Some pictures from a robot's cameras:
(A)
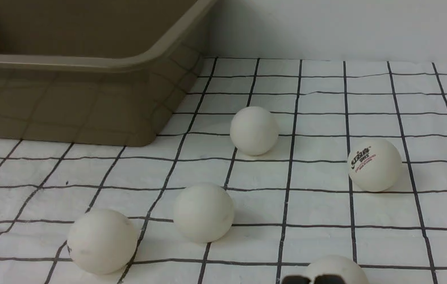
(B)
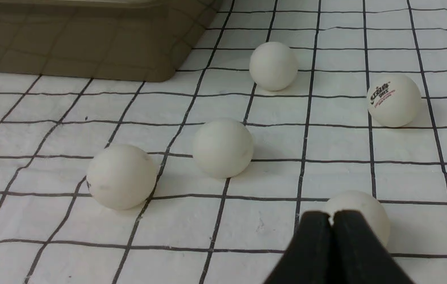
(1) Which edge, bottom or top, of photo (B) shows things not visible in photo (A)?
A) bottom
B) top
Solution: A
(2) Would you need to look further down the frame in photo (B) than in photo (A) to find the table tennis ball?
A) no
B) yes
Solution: A
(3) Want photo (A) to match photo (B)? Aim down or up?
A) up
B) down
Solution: B
